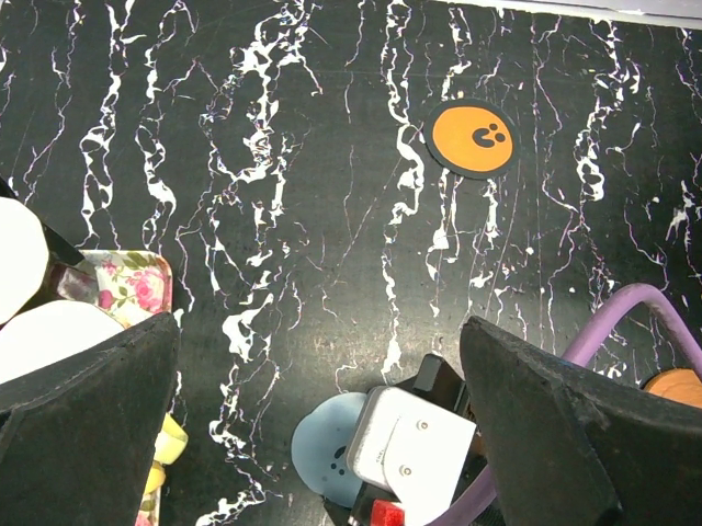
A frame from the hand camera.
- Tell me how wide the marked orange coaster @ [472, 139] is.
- Maybe 0.087 m.
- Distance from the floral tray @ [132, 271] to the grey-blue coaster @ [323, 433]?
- Roughly 0.202 m in a straight line.
